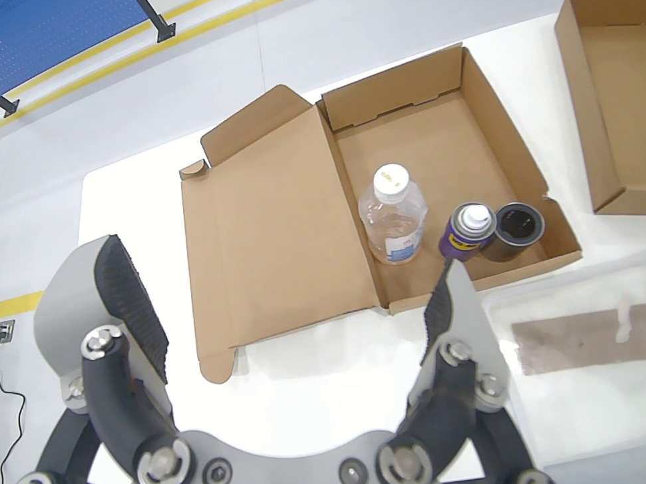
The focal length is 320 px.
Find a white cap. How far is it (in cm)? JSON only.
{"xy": [391, 179], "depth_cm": 27.4}
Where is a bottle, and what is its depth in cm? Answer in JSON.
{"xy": [391, 210], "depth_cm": 29.7}
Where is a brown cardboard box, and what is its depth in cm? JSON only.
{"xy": [276, 239], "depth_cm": 44.9}
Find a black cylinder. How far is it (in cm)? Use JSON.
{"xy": [520, 227], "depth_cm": 34.9}
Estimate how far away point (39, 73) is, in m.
2.25
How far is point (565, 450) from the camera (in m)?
0.33
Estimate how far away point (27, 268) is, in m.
1.75
